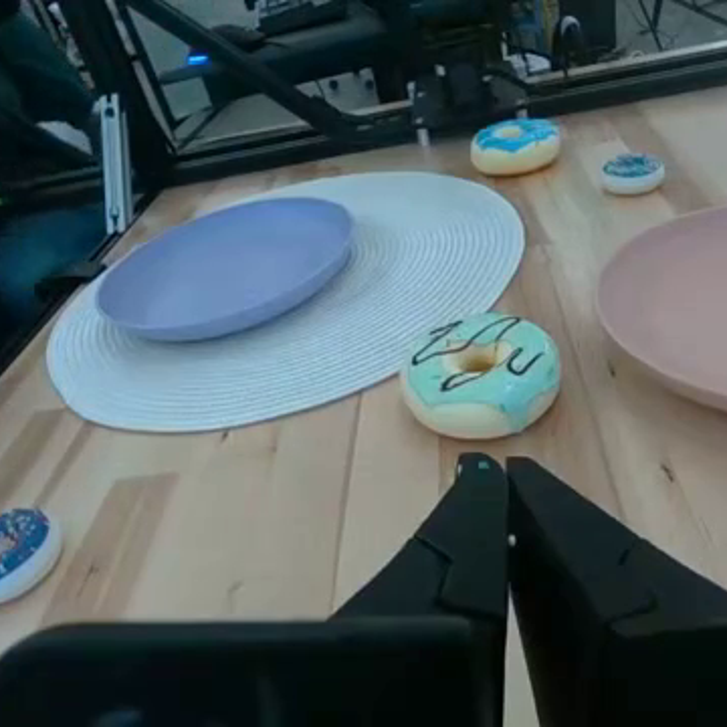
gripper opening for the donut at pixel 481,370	76 millimetres
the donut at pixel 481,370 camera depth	331 millimetres
